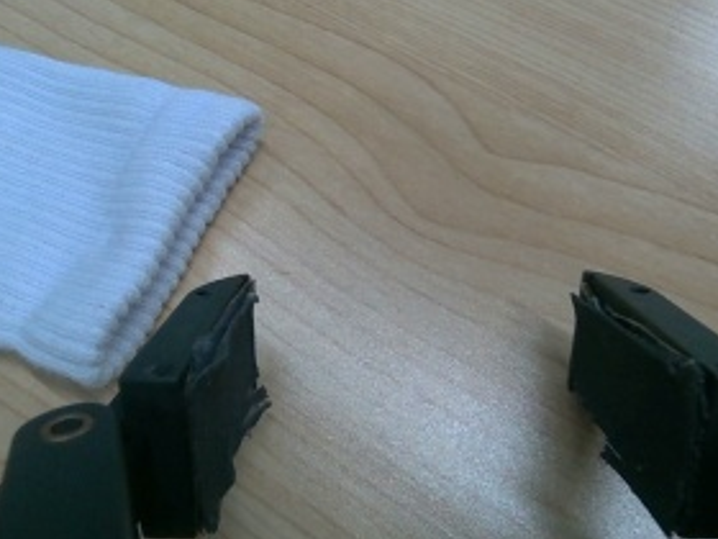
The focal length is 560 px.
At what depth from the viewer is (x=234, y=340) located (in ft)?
0.260

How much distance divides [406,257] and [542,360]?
0.035 m

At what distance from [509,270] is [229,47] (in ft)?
0.317

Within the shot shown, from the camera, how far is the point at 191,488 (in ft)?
0.215

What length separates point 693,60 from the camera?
0.483 ft

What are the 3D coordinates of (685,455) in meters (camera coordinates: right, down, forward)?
(0.039, 0.022, 0.064)

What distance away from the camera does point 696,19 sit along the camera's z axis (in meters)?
0.154

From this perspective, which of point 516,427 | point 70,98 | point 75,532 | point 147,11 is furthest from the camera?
point 147,11

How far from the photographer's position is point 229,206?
12.9 cm

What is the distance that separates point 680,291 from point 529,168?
1.68 inches

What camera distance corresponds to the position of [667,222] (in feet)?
0.408

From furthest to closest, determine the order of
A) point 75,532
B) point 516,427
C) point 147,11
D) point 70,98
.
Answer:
point 147,11
point 70,98
point 516,427
point 75,532

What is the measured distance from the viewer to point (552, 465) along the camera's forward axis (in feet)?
0.331

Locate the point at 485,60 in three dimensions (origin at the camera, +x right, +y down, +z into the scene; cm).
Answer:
(3.4, -5.6, 14.9)

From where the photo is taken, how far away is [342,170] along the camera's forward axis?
0.436ft

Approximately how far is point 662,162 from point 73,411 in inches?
5.21

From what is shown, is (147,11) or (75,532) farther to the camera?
(147,11)

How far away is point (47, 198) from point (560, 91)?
4.96 inches

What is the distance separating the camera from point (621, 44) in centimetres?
15.1

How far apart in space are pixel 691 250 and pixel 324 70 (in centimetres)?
9.9

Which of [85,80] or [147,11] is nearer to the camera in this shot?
[85,80]

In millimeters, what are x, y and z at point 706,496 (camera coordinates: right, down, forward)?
(41, 27, 65)

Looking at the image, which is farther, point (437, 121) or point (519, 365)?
point (437, 121)
